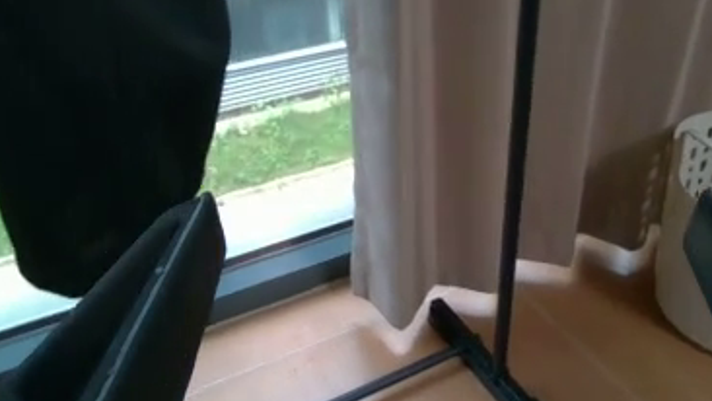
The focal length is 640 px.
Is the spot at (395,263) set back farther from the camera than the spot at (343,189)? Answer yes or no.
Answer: no
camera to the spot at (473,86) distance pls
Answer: 989mm
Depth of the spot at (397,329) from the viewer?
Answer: 1131mm
